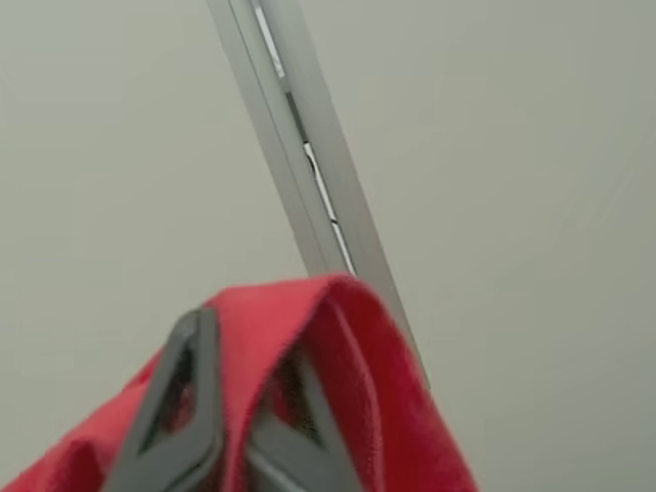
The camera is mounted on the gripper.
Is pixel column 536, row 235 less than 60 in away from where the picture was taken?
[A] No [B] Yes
B
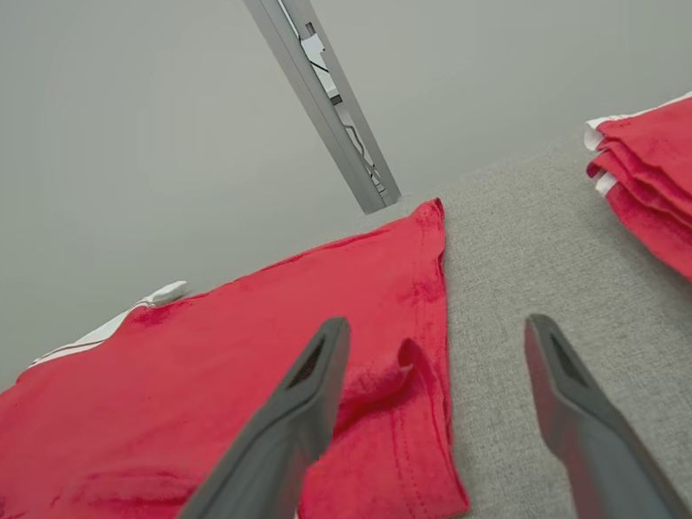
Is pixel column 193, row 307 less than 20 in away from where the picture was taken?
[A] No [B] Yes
B
